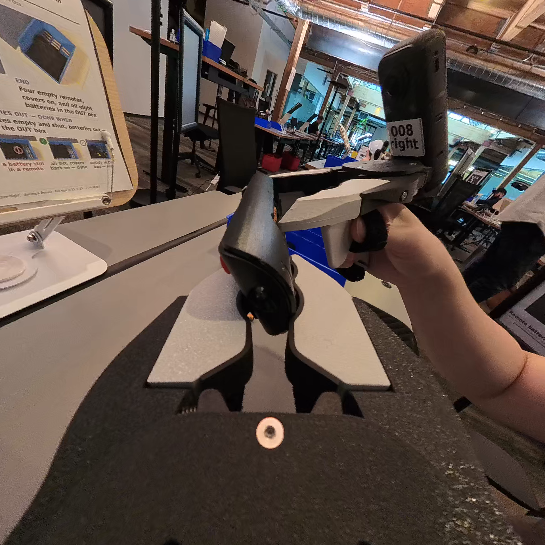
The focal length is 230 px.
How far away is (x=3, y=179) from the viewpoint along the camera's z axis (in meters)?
0.23

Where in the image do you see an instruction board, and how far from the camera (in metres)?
[59,97], 0.264 metres

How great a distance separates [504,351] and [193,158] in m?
3.46

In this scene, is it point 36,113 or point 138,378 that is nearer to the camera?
point 138,378

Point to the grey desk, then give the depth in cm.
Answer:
(88, 309), 32.9 cm

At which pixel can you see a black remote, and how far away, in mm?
(259, 256), 76 mm

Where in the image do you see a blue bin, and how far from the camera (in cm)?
[312, 247], 65.6 cm

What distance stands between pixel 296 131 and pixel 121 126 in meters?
5.52

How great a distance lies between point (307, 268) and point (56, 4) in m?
0.41

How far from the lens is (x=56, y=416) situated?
0.23 m

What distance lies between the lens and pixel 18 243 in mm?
372

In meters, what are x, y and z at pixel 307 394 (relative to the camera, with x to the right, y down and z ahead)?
(0.011, 0.040, 0.074)

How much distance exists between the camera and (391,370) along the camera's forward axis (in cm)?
6.7

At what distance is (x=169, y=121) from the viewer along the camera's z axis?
7.270ft

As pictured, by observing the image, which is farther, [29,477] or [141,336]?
[29,477]

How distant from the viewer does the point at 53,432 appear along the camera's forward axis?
0.22 m

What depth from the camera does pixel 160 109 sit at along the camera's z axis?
15.654 ft

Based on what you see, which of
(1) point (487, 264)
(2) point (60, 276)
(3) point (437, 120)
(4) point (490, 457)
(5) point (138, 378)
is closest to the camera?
(5) point (138, 378)

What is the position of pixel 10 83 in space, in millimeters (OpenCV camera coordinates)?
(-262, -189, 229)

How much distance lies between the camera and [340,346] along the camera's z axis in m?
0.07

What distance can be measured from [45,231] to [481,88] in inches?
260.72
